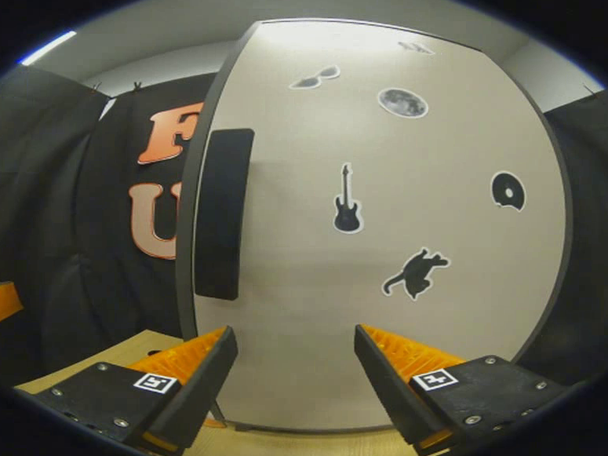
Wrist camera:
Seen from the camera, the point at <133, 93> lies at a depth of 0.79 m.
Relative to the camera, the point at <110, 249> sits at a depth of 0.77 m.
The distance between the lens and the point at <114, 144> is 0.78 m.
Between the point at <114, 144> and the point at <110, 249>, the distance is 0.48 m.
